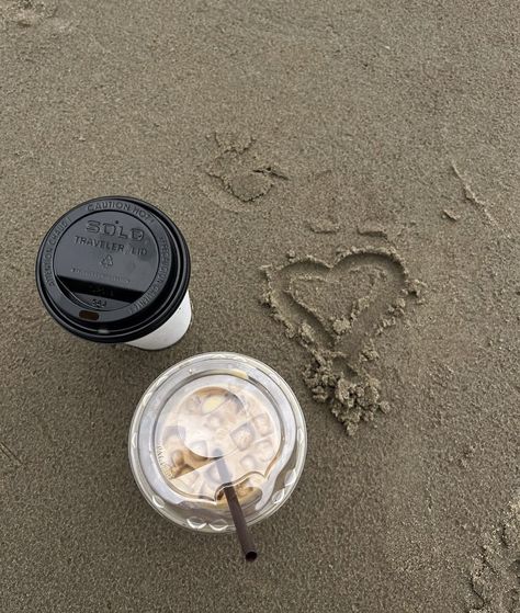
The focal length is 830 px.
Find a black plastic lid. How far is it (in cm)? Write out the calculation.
Location: (113, 269)
Edge pixels: (38, 288), (188, 250)
Span in pixels = sqrt((188 - 38)^2 + (288 - 250)^2) = 155 px
Real span ≈ 8.6 cm
Distance from the camera = focal length * real span / span in pixels = 830 * 8.6 / 155 = 46.1 cm
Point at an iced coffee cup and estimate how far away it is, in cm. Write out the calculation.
Location: (217, 441)
Edge pixels: (156, 509), (279, 375)
Span in pixels = sqrt((279 - 156)^2 + (509 - 375)^2) = 182 px
Real span ≈ 10.9 cm
Distance from the camera = focal length * real span / span in pixels = 830 * 10.9 / 182 = 49.7 cm
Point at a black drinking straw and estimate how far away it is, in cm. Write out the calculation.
Location: (237, 513)
Edge pixels: (217, 451), (252, 560)
Span in pixels = sqrt((252 - 217)^2 + (560 - 451)^2) = 114 px
Real span ≈ 6.3 cm
Distance from the camera = focal length * real span / span in pixels = 830 * 6.3 / 114 = 45.9 cm
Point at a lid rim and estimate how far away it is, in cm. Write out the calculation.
Location: (145, 313)
Edge pixels: (44, 304), (190, 263)
Span in pixels = sqrt((190 - 44)^2 + (304 - 263)^2) = 152 px
Real span ≈ 8.5 cm
Distance from the camera = focal length * real span / span in pixels = 830 * 8.5 / 152 = 46.4 cm
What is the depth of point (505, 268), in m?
0.572
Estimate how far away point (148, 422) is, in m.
0.503
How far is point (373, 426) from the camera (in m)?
0.537
